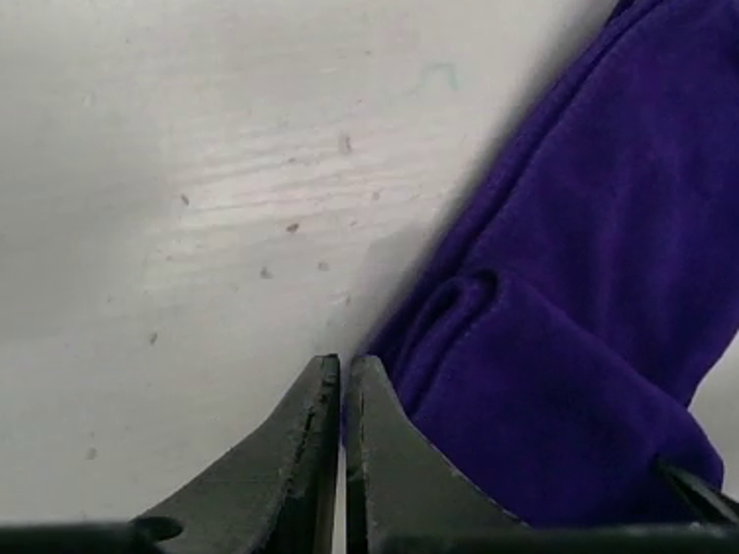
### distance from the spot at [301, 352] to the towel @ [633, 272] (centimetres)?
Approx. 12.3 centimetres.

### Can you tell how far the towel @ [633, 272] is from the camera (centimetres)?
Approx. 27.2 centimetres.

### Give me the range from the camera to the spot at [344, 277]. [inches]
Approx. 9.4 inches.

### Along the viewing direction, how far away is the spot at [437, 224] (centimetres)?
Approx. 24.8 centimetres.

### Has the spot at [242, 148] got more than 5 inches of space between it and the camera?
Yes.

